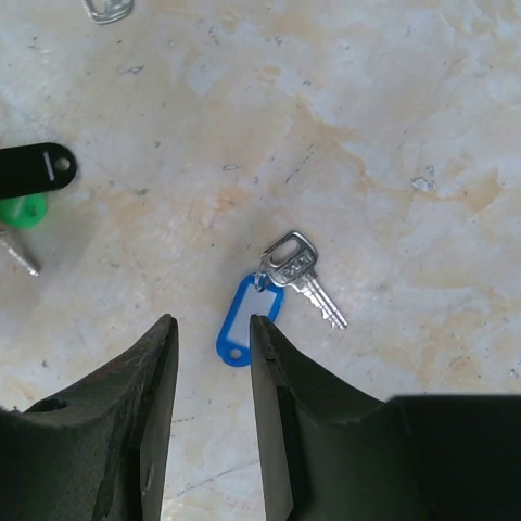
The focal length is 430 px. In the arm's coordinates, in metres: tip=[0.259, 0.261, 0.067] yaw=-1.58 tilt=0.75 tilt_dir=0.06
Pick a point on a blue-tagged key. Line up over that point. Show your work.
Blue-tagged key: at (250, 301)
Where the gripper would land: (224, 292)
Error right in the image ≈ 0.012 m
Error up in the image ≈ -0.004 m
Image right, in the arm's axes = (cos(yaw), sin(yaw)) = (cos(-1.58), sin(-1.58)) = (-0.009, -1.000)
Image up, in the arm's axes = (-sin(yaw), cos(yaw)) = (1.000, -0.009)
Move = error right × image right + error up × image up = 0.012 × (-0.009, -1.000) + (-0.004) × (1.000, -0.009) = (-0.004, -0.012) m
Target = tip + move = (0.259, 0.261) + (-0.004, -0.012) = (0.255, 0.249) m
Distance to move = √((-0.004)² + (-0.012)²) = 0.013 m
Lined up already (within 0.02 m)? 0.013 < 0.02, so yes
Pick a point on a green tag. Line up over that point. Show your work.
Green tag: at (21, 212)
Where the gripper would land: (224, 292)
Error right in the image ≈ -0.096 m
Error up in the image ≈ 0.037 m
Image right, in the arm's axes = (cos(yaw), sin(yaw)) = (cos(-1.58), sin(-1.58)) = (-0.009, -1.000)
Image up, in the arm's axes = (-sin(yaw), cos(yaw)) = (1.000, -0.009)
Move = error right × image right + error up × image up = -0.096 × (-0.009, -1.000) + 0.037 × (1.000, -0.009) = (0.038, 0.096) m
Target = tip + move = (0.259, 0.261) + (0.038, 0.096) = (0.297, 0.357) m
Distance to move = √(0.038² + 0.096²) = 0.103 m
Lined up already (within 0.02 m)? 0.103 ≥ 0.02, so no
